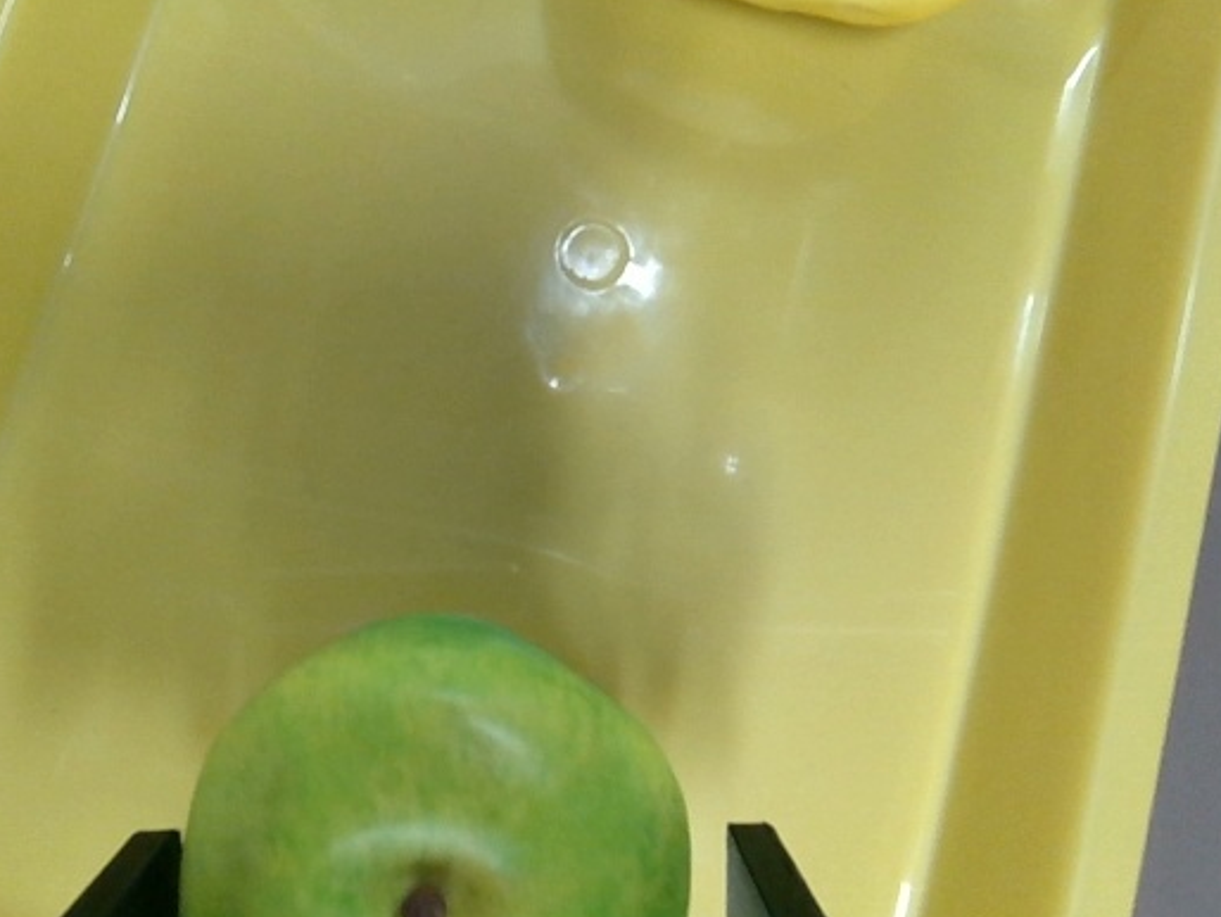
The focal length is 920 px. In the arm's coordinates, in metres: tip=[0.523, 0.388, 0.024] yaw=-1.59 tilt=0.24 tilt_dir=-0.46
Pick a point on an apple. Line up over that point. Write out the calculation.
Apple: pixel (440, 832)
Going straight down, the gripper lands at: (455, 844)
Offset right in the picture ≈ -0.004 m
Offset up in the picture ≈ 0.013 m
Picture right, in the arm's axes = (cos(yaw), sin(yaw)) = (cos(-1.59), sin(-1.59)) = (-0.019, -1.000)
Picture up, in the arm's axes = (-sin(yaw), cos(yaw)) = (1.000, -0.019)
Move = offset right × picture right + offset up × picture up = -0.004 × (-0.019, -1.000) + 0.013 × (1.000, -0.019) = (0.013, 0.004) m
New position = tip + move = (0.523, 0.388) + (0.013, 0.004) = (0.536, 0.392) m
Distance to move = √(0.013² + 0.004²) = 0.014 m
Lined up to begin with (within 0.02 m)? 0.014 < 0.02, so yes
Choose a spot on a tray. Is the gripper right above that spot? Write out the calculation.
Tray: pixel (298, 291)
Going straight down, the gripper lands at: (455, 844)
Offset right in the picture ≈ -0.032 m
Offset up in the picture ≈ 0.109 m
Picture right, in the arm's axes = (cos(yaw), sin(yaw)) = (cos(-1.59), sin(-1.59)) = (-0.019, -1.000)
Picture up, in the arm's axes = (-sin(yaw), cos(yaw)) = (1.000, -0.019)
Move = offset right × picture right + offset up × picture up = -0.032 × (-0.019, -1.000) + 0.109 × (1.000, -0.019) = (0.110, 0.030) m
New position = tip + move = (0.523, 0.388) + (0.110, 0.030) = (0.633, 0.418) m
Distance to move = √(0.110² + 0.030²) = 0.114 m
Lined up (within 0.02 m)? 0.114 ≥ 0.02, so no
